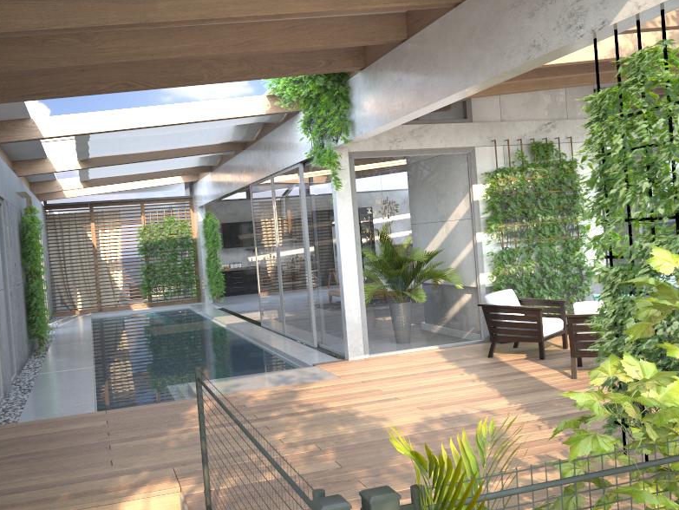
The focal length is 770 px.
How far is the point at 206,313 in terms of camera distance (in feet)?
61.0

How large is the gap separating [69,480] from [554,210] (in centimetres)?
738

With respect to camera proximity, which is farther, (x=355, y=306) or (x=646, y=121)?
(x=355, y=306)

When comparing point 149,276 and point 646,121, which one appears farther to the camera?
point 149,276

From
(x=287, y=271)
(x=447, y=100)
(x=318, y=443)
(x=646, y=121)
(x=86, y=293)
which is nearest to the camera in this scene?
(x=646, y=121)

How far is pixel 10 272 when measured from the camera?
10.8 metres

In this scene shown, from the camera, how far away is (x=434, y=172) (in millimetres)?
10239

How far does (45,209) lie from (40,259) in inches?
337

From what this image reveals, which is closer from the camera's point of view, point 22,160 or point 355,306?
point 355,306

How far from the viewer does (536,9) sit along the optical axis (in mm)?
5237

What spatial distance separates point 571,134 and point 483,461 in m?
9.25

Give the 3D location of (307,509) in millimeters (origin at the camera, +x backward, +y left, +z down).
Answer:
(-4545, 189, 1499)

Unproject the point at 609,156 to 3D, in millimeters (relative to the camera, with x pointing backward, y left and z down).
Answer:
(-4618, -1623, -592)

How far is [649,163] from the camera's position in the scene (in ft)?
14.3

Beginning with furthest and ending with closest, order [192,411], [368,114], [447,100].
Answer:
[368,114]
[192,411]
[447,100]

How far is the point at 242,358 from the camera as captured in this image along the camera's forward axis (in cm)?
1127

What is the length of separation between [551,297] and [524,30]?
576 cm

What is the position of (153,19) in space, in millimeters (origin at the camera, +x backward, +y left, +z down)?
(-5504, 1332, -1690)

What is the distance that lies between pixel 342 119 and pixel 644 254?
16.6 ft

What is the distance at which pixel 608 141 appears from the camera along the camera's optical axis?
4.70m

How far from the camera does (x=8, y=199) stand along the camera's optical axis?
1128 centimetres

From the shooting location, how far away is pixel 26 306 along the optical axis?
1288cm

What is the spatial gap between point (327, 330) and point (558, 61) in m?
4.88
